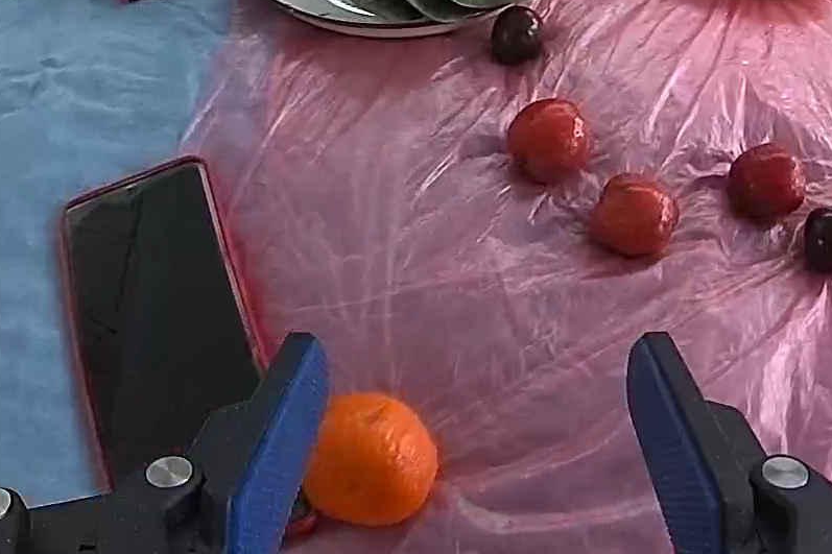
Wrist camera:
Stitching this image onto the right end of a panorama, would the red fruit seen at (547, 139) sit nearer the stitch line than the far edge? Return JSON.
Answer: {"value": "no"}
The red fruit seen at (547, 139) would vanish from the frame earliest under a pan in which direction, left or right? Return JSON.
Answer: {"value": "left"}
